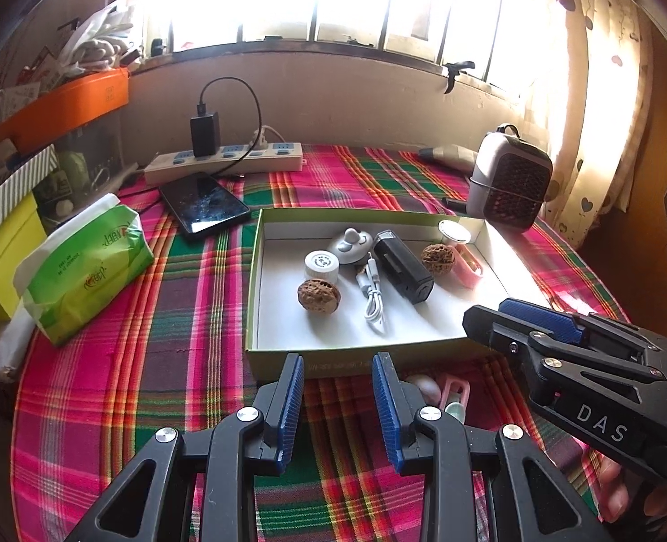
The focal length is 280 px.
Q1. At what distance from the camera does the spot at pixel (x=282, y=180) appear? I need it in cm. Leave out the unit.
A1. 36.6

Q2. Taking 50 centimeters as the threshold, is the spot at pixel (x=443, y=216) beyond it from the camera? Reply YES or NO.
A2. NO.

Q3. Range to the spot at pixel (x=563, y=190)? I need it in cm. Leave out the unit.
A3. 40.5

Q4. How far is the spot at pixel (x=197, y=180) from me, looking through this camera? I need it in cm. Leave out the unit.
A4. 33.4

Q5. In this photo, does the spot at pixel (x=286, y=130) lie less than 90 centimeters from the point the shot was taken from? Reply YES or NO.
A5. YES.

